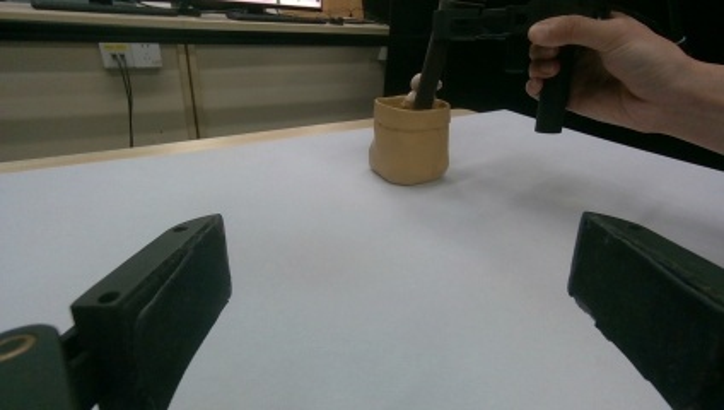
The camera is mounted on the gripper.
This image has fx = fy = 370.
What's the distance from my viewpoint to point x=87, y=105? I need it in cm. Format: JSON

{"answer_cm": 120.4}

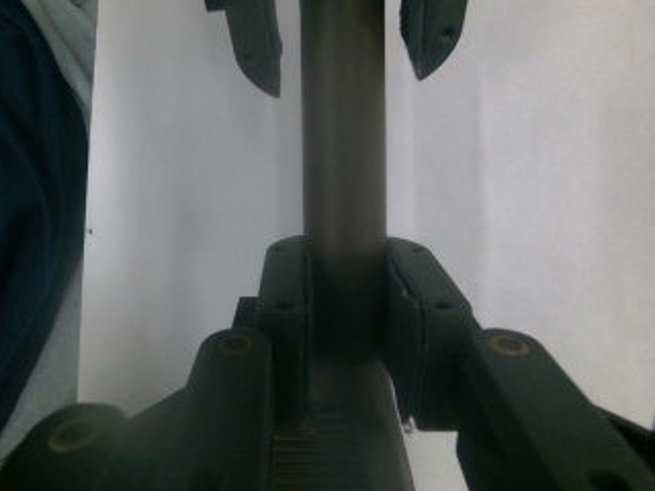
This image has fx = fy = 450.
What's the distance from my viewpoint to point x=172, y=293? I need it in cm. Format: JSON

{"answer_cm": 15.9}

